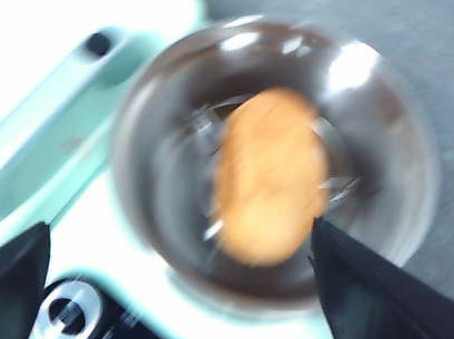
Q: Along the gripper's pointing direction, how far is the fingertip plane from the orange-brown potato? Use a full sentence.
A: Depth-wise, along the approach, the orange-brown potato lies in front of the fingers by 4.5 inches.
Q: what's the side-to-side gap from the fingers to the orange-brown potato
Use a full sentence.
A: Lining my fingers up with the orange-brown potato takes a sideways move of 1.8 inches to the right.
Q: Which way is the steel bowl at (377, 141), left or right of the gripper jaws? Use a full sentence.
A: To grasp the steel bowl, the jaws have to slide right.
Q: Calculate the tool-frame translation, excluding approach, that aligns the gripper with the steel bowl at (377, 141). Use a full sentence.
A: The alignment correction needed for the steel bowl at (377, 141) in the gripper's own frame is 4.1 inches to the right and 1.4 inches down.
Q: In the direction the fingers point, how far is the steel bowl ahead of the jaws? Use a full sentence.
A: The gripper's remaining advance to be level with the steel bowl is 5.4 inches.
